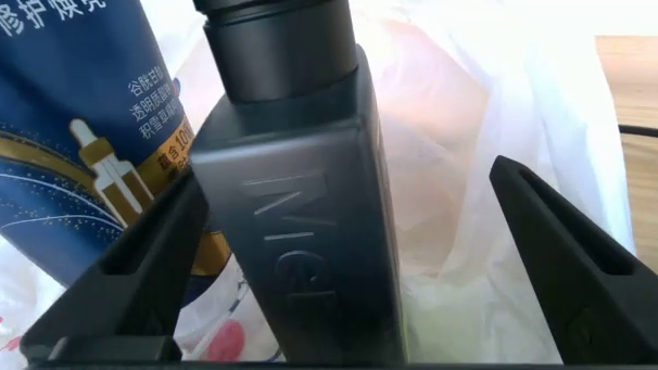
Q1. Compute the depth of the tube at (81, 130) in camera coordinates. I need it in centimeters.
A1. 9.1

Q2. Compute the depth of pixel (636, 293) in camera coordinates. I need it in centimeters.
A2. 6.8

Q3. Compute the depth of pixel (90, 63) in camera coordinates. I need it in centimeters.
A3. 9.3

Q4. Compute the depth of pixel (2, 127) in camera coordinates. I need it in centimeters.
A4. 7.9

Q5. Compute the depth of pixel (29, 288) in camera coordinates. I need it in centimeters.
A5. 14.7

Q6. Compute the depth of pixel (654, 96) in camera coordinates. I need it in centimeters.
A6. 24.8

